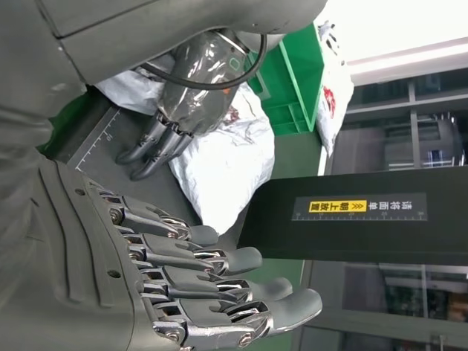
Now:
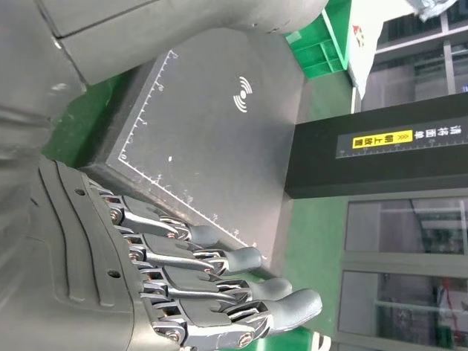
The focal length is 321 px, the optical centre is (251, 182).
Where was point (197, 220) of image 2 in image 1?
hidden
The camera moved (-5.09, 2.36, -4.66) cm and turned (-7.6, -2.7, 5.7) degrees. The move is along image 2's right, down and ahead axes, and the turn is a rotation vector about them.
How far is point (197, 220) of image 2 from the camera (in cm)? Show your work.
In image 1: hidden, so can't triangulate
Estimated depth ≈ 32.0 cm
